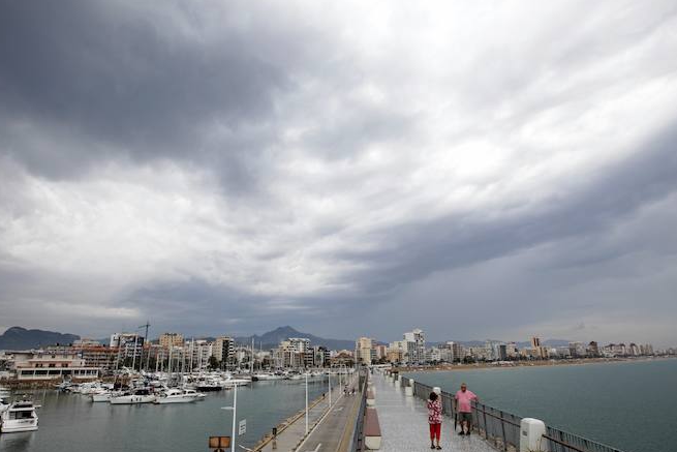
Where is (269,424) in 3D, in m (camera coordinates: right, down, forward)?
(-8.17, 23.39, 50.29)

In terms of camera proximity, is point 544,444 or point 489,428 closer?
point 544,444

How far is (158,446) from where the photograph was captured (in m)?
39.3

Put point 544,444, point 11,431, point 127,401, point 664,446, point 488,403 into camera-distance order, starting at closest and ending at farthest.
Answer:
point 544,444 → point 664,446 → point 11,431 → point 488,403 → point 127,401

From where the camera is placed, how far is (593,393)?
78968mm

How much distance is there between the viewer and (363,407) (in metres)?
17.3

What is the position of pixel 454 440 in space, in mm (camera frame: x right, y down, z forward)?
(3917, 7407, 15035)

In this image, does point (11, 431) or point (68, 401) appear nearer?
point (11, 431)

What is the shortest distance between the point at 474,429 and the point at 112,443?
38.4 metres

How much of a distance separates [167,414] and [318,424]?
119 ft

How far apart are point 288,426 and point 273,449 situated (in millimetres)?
10234

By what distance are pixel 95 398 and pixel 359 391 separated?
168ft

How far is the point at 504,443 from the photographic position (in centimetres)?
1323

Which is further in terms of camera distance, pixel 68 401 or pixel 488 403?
pixel 68 401

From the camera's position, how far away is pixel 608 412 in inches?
2118

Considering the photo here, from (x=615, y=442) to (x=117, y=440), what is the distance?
4443cm

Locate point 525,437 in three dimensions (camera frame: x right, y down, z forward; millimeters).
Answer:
(4299, 4940, 10238)

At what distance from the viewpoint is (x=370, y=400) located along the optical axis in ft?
90.8

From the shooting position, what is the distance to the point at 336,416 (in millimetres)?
38031

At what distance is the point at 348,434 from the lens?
25910mm

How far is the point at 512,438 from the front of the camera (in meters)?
13.1

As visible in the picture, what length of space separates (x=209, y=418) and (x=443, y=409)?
144 ft

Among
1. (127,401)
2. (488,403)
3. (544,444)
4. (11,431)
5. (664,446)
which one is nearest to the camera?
(544,444)
